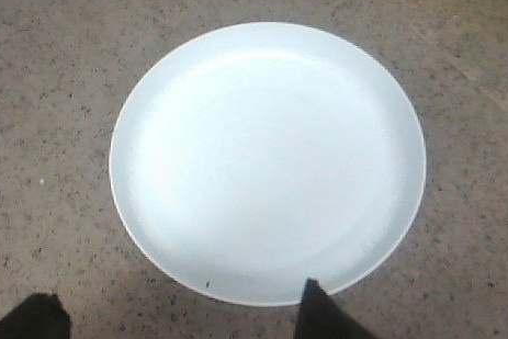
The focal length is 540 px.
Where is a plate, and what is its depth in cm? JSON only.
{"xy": [269, 151], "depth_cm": 33.5}
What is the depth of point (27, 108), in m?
0.368
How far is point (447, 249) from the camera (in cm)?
30.8
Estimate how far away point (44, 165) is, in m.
0.353
